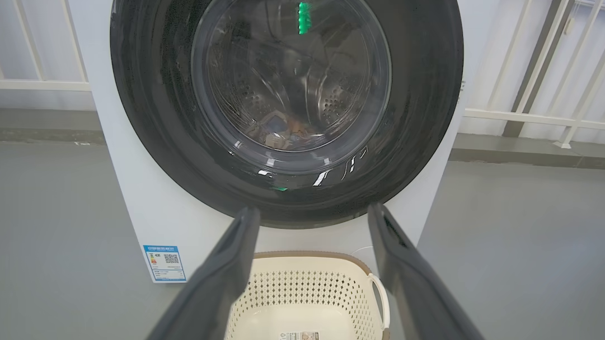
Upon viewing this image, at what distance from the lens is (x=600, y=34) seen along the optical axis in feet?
3.717

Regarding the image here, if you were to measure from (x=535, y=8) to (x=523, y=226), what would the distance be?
0.989 metres

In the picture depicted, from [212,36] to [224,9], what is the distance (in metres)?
0.039

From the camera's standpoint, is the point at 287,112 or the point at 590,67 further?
the point at 590,67

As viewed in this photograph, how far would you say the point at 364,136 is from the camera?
43.5 cm

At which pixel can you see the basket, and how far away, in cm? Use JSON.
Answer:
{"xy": [305, 310], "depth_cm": 56.4}

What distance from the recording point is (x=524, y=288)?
24.75 inches

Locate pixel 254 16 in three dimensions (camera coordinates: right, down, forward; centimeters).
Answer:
(-6.5, -20.5, 36.2)

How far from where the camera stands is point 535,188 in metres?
1.076

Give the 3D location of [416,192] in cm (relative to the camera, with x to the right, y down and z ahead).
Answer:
(21.3, 4.3, 50.1)

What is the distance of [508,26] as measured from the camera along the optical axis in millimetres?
1120

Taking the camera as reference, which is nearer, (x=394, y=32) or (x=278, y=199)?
(x=394, y=32)

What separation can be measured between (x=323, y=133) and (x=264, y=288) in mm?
332

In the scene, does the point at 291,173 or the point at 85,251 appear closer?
the point at 291,173

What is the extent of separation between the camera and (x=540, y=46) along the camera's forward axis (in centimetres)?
117.3

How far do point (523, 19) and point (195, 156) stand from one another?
1453 mm

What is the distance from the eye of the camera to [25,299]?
0.556m

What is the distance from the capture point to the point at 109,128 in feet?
1.380

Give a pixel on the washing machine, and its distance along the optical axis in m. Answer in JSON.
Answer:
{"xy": [131, 204], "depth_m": 0.487}
